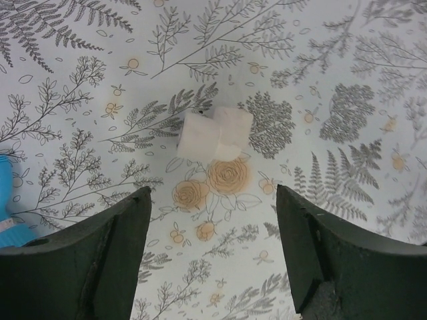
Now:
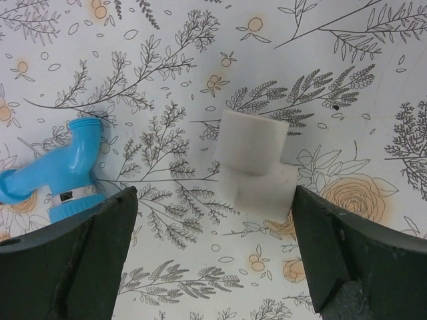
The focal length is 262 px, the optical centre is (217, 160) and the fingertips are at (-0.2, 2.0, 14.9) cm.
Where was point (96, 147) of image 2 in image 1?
[9, 181]
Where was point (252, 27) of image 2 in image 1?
[131, 65]
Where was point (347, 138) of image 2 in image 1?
[212, 130]
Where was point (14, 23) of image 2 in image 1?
out of view
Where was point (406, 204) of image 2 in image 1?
[257, 163]
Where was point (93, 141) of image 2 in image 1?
[4, 176]
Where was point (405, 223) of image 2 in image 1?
[259, 175]
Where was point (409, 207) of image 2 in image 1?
[258, 164]
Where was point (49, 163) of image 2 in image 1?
out of view
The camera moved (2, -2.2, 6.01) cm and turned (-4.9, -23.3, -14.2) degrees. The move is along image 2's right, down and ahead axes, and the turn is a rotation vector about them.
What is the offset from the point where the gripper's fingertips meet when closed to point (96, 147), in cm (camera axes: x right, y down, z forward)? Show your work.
Match in image 1: (9, 181)
Lens distortion: small
Without the rotation = (9, 181) rotated by (4.9, 23.3, 14.2) degrees = (148, 126)
Disparity in x = 148 − 96 = 52 px
Pixels from centre = 148 − 217 = -69 px
Depth = (focal length × move right − pixels from centre × move ahead) ÷ disparity = (262 × 2 − (-69) × 6.01) ÷ 52 = (524 − (-414.69)) ÷ 52 = 938.69 ÷ 52 = 18.1 cm
Right of the camera = (x − centre x) × depth ÷ focal length = (96 − 217) × 18.1 ÷ 262 = -8.4 cm
Down from the camera = (y − centre y) × depth ÷ focal length = (147 − 160) × 18.1 ÷ 262 = -0.9 cm
Offset = (right, down, depth) − fingertips = (-8.4, -0.9, 18.1) − (-0.2, 2.0, 14.9) = (-8.2, -2.9, 3.2) cm
If I closed now, would that point be between the fingertips? no
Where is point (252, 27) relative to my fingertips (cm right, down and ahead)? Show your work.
Match in image 1: (131, 65)
Lens distortion: small
Without the rotation = (131, 65) rotated by (4.9, 23.3, 14.2) degrees = (267, 37)
Disparity in x = 267 − 252 = 15 px
Pixels from centre = 267 − 217 = 50 px
Depth = (focal length × move right − pixels from centre × move ahead) ÷ disparity = (262 × 2 − 50 × 6.01) ÷ 15 = (524 − 300.5) ÷ 15 = 223.5 ÷ 15 = 14.9 cm
Right of the camera = (x − centre x) × depth ÷ focal length = (252 − 217) × 14.9 ÷ 262 = 2.0 cm
Down from the camera = (y − centre y) × depth ÷ focal length = (27 − 160) × 14.9 ÷ 262 = -7.6 cm
Offset = (right, down, depth) − fingertips = (2.0, -7.6, 14.9) − (-0.2, 2.0, 14.9) = (2.2, -9.6, 0.0) cm
If I closed now, would that point be between the fingertips? no
